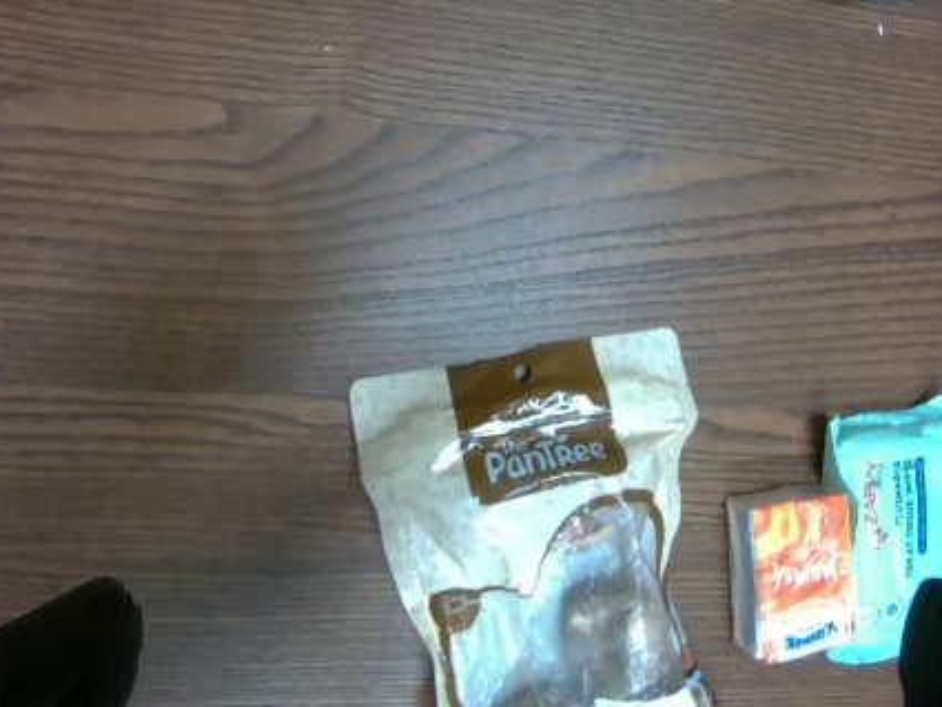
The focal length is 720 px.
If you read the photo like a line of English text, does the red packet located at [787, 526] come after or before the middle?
After.
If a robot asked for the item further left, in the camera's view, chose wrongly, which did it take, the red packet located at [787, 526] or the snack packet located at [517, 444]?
The red packet.
